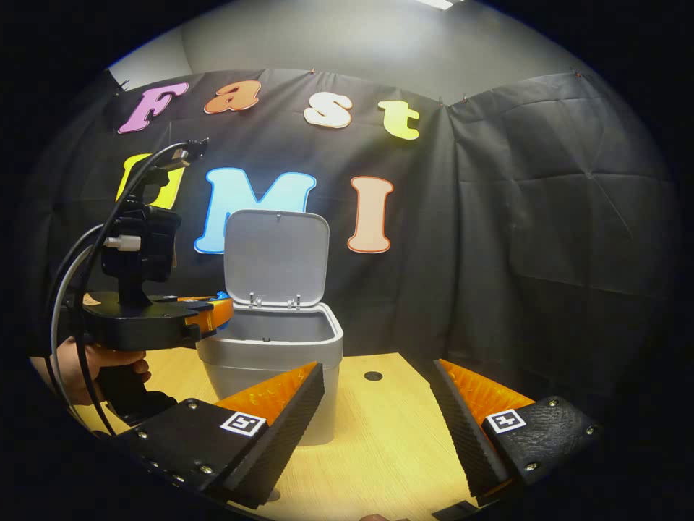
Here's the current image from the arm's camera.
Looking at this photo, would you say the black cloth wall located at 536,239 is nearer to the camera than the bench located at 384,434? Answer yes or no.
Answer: no
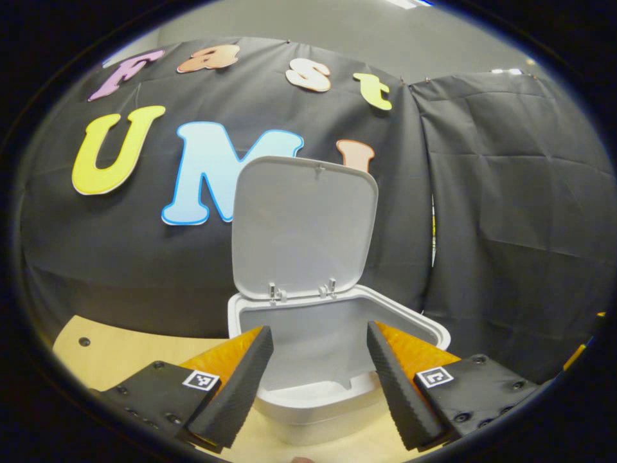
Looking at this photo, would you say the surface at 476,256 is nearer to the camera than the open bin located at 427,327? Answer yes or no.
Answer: no
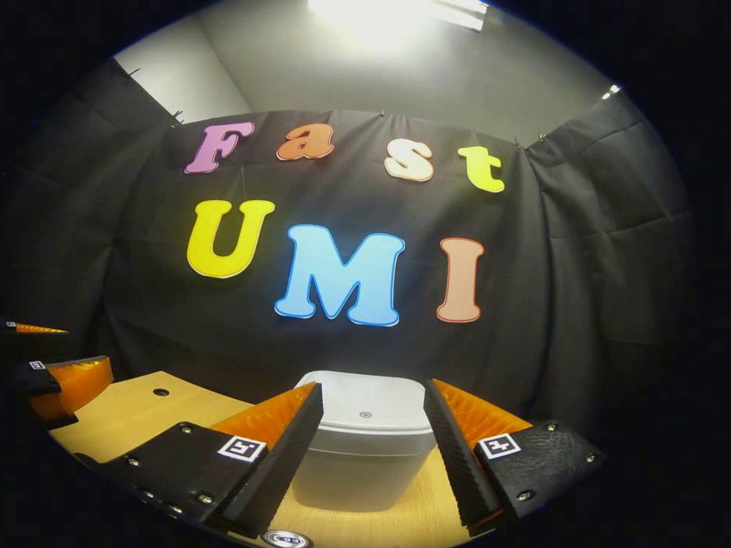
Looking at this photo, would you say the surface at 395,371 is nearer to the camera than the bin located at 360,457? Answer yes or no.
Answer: no
